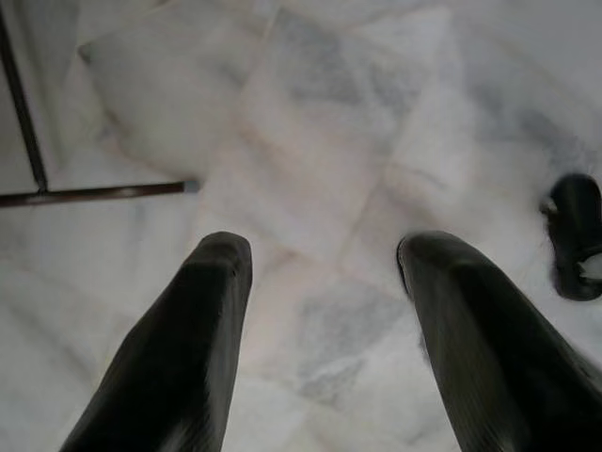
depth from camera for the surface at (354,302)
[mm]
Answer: 657 mm.
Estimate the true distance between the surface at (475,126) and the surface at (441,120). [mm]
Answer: 53 mm.
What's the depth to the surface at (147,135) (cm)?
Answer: 70.3 cm.
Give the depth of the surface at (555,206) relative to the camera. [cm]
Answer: 58.9 cm.
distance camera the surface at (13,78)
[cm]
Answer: 62.7 cm.
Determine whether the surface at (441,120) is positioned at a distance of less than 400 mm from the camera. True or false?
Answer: False.
